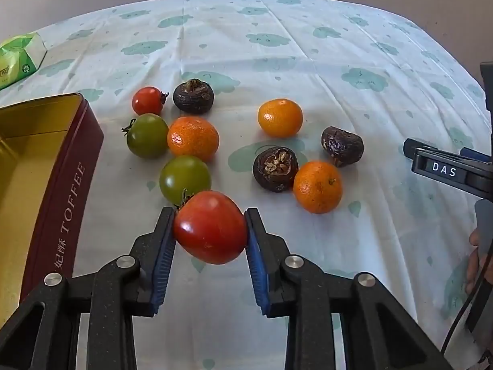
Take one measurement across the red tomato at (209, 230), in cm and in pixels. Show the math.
True span ~ 2.9 cm
Edge pixels: (188, 252), (236, 205)
Span in pixels = sqrt((236 - 188)**2 + (252 - 205)**2) = 67 px
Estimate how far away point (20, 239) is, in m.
0.16
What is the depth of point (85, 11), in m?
0.67
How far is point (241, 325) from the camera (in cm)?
12.6
